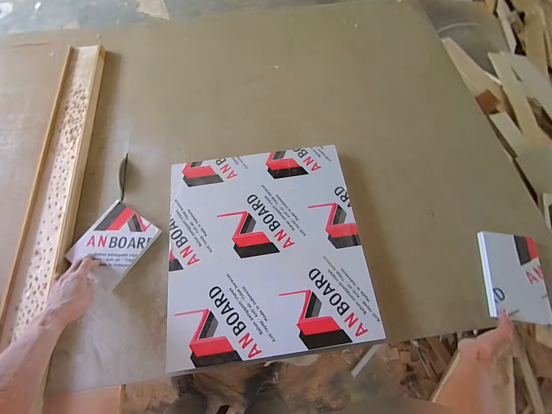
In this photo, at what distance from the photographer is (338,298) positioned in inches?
21.10

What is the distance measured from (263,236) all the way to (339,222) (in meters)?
0.197

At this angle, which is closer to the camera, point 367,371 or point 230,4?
point 367,371

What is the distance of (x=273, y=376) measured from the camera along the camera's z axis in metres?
1.097

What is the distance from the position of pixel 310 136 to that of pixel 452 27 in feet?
6.755

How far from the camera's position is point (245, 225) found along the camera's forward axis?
60.3 cm

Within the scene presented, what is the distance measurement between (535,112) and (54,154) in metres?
1.967

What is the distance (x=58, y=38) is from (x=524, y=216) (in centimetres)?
158.9

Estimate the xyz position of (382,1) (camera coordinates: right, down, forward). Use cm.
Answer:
(40.0, -77.2, 89.1)

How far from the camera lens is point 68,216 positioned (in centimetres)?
63.1

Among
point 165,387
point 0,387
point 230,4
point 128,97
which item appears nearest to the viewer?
point 0,387

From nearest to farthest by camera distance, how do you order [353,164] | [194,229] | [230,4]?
[194,229], [353,164], [230,4]

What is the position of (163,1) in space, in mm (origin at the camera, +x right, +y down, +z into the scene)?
(-952, -1745, 2018)

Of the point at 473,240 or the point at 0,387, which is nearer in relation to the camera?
the point at 0,387

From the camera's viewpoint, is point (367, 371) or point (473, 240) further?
point (367, 371)

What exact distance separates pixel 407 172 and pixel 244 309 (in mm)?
552

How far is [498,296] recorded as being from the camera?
53.5 centimetres

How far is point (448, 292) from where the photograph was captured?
56.4 centimetres

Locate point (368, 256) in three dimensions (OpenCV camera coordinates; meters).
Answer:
(0.234, 0.125, 0.601)

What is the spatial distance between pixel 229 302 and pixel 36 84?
98.5 cm

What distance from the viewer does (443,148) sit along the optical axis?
632 mm

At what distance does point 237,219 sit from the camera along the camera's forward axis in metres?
0.607

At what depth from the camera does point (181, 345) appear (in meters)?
0.507
